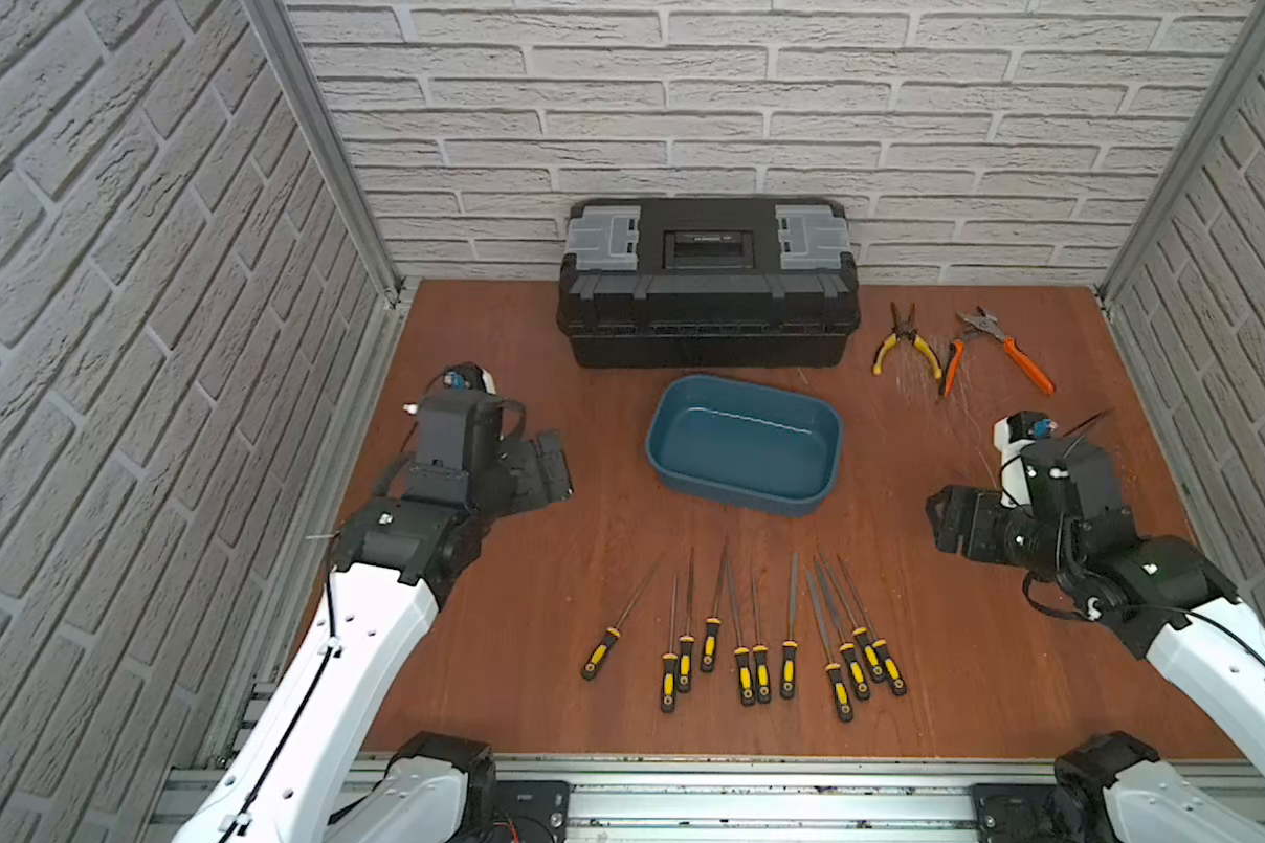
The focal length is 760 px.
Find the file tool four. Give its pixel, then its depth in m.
(714, 621), 0.881 m
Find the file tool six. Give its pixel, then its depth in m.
(760, 692), 0.823 m
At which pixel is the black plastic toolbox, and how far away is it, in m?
(646, 282), 0.995 m
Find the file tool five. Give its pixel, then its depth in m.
(746, 670), 0.842 m
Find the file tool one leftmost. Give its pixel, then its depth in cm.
(593, 667), 84.5 cm
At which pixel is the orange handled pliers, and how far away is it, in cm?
(979, 322), 118.0 cm
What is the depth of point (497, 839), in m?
0.738
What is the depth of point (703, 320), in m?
1.030
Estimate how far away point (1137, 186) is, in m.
1.128
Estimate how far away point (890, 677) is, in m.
0.841
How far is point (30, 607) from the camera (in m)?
0.611
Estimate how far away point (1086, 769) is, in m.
0.662
